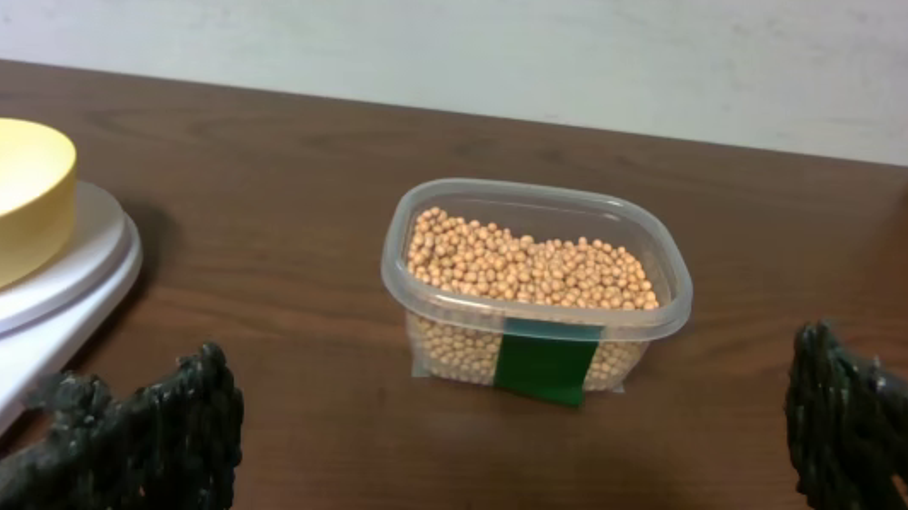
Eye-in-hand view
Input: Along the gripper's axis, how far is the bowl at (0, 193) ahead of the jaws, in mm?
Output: 202 mm from the fingertips.
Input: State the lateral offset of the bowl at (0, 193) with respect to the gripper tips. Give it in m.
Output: For the bowl at (0, 193): 0.274 m to the left.
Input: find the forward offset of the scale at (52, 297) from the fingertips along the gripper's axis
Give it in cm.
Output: 15.0 cm forward.
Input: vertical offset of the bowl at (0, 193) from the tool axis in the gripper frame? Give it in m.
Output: The up/down move of the end effector in its own frame that lines it up with the bowl at (0, 193) is 0.051 m down.
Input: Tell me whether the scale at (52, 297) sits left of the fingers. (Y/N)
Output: Y.
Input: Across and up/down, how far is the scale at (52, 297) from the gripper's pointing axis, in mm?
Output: The sideways and vertical offset from the gripper's axis to the scale at (52, 297) is 218 mm to the left and 83 mm down.
